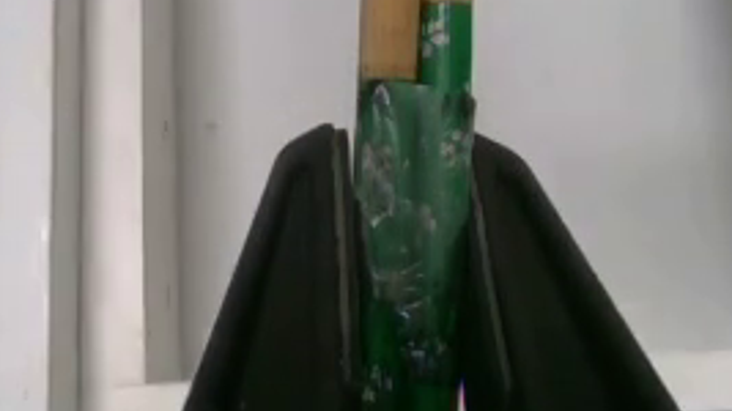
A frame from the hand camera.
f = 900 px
What's the distance to the spot at pixel (234, 190) from the camera position?
Options: 20.0 centimetres | 39.0 centimetres
Answer:
39.0 centimetres
Which one is closer to the lens, the spot at pixel (4, 250) or the spot at pixel (714, 15), in this image?
Options: the spot at pixel (714, 15) | the spot at pixel (4, 250)
Answer:
the spot at pixel (4, 250)
Farther one, the spot at pixel (294, 4) or the spot at pixel (61, 141)?
Options: the spot at pixel (61, 141) | the spot at pixel (294, 4)
Answer:
the spot at pixel (294, 4)
Are the camera and the spot at pixel (143, 4) separated by more than 10 centimetres?
Options: Yes | No
Answer:
Yes
What's the camera's distance to the spot at pixel (708, 201)?
Options: 71.9 centimetres | 40.7 centimetres
Answer:
40.7 centimetres
Could you work out the distance between the spot at pixel (294, 4) and the spot at pixel (143, 4)?
Options: 12.9 centimetres | 1.2 centimetres | 2.7 centimetres | 5.9 centimetres
Answer:
12.9 centimetres
